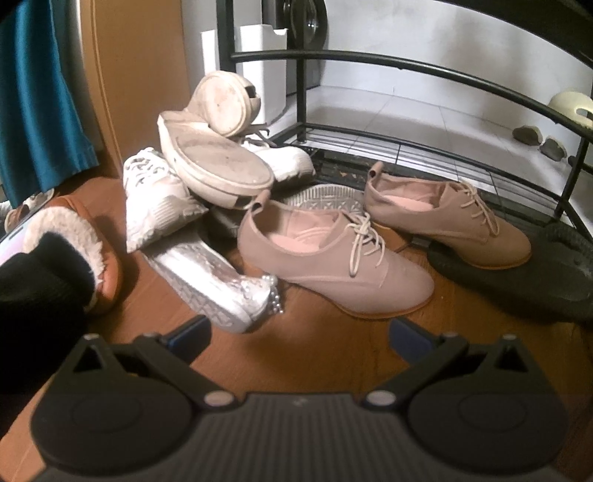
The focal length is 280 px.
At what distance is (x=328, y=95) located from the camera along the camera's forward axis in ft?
4.181

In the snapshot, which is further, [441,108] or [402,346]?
[441,108]

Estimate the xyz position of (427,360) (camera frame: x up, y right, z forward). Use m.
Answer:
(-0.034, 0.040, 0.074)

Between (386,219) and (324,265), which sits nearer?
(324,265)

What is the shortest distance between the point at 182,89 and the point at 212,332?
730 millimetres

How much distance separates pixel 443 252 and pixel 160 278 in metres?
0.391

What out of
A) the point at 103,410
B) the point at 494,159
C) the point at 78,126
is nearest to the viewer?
the point at 103,410

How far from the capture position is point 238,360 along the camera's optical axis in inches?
10.40

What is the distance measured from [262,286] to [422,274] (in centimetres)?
18.9

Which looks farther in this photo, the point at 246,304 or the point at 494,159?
the point at 494,159

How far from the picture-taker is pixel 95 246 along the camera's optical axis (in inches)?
11.40

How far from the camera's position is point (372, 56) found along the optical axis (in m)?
0.276

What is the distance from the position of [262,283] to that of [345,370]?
0.122m

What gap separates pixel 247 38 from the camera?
604mm

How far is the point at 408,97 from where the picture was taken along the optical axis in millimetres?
1381

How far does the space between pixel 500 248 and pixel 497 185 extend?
424 mm

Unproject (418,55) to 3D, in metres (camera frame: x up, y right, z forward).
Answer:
(1.144, 0.699, 1.180)

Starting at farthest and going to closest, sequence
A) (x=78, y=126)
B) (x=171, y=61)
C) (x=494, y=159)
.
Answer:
(x=494, y=159)
(x=171, y=61)
(x=78, y=126)

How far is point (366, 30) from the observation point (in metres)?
1.200

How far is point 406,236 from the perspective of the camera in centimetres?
36.2

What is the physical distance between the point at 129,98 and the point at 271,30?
45.5 centimetres

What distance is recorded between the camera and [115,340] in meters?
0.269

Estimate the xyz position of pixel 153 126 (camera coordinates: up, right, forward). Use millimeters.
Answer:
(349, -401, 630)
